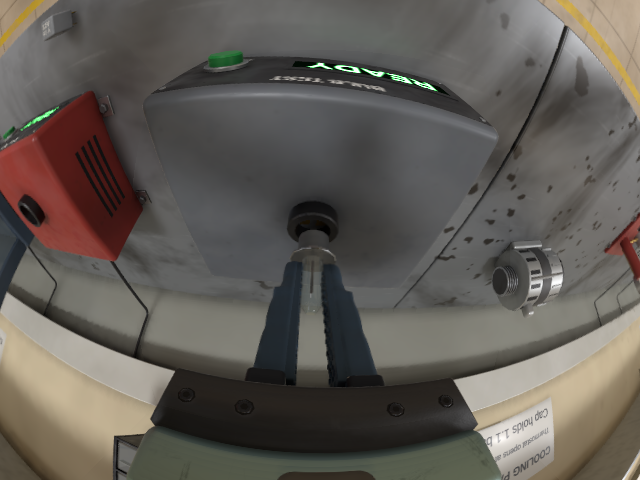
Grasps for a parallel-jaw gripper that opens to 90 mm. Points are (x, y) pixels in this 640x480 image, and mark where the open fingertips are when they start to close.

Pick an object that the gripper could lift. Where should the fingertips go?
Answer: [[60, 41], [75, 0]]

